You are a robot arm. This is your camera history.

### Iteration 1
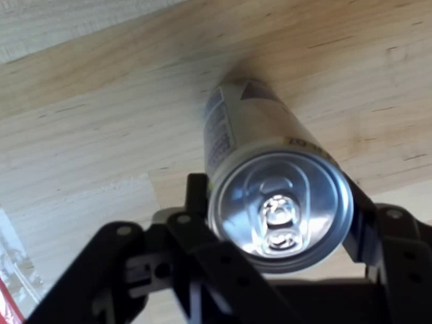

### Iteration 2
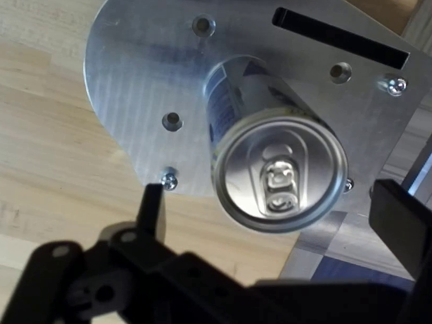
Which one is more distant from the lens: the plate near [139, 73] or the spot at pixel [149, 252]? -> The plate near [139, 73] is the farther one.
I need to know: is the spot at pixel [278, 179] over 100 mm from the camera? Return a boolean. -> true
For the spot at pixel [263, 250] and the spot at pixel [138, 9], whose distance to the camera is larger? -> Farther: the spot at pixel [263, 250]
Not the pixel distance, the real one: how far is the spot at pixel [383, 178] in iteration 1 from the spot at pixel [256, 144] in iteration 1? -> Straight line: 181 mm.
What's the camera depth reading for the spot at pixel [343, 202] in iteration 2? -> Somewhere near 315 mm.
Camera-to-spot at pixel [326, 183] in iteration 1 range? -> Its depth is about 141 mm.
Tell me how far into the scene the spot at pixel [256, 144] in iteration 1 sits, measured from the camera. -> 141 mm or so.
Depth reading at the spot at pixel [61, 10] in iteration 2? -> Its depth is about 260 mm.
